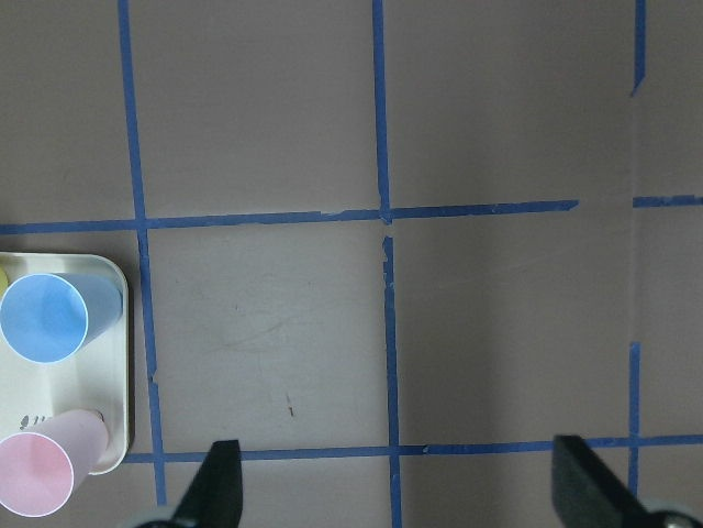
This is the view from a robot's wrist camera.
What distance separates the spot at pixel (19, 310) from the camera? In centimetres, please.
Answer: 43.8
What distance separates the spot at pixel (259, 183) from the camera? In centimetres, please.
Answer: 49.3
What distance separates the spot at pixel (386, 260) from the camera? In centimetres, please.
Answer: 49.8
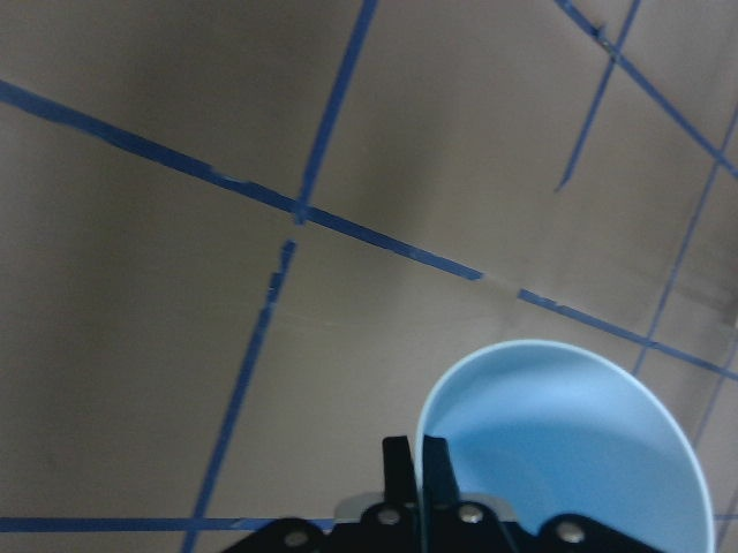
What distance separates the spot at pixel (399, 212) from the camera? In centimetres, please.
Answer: 40.6
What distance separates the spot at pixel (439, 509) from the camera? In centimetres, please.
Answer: 11.8
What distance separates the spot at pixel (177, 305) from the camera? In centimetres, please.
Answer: 33.5
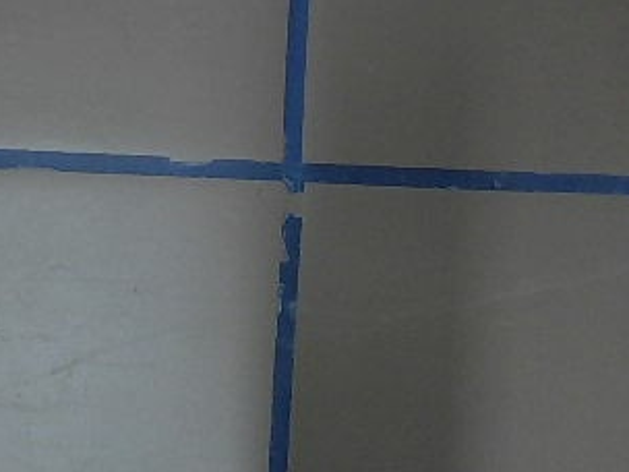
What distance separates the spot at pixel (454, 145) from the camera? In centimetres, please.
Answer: 50.0
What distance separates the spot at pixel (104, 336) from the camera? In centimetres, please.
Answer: 49.2
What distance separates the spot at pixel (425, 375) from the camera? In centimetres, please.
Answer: 51.2
